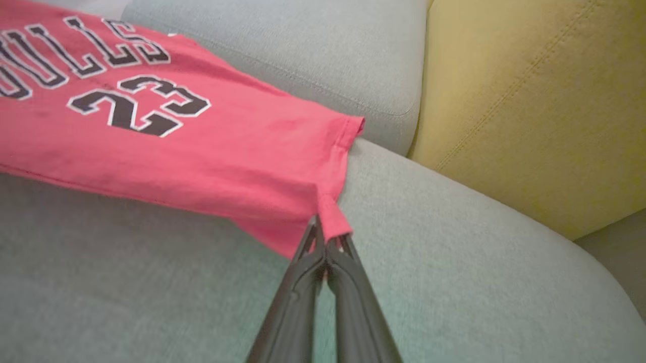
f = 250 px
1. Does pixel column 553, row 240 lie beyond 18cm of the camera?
Yes
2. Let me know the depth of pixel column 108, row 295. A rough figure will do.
Approx. 12cm
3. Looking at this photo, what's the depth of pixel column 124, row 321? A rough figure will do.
Approx. 12cm
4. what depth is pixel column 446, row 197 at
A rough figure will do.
Approx. 26cm
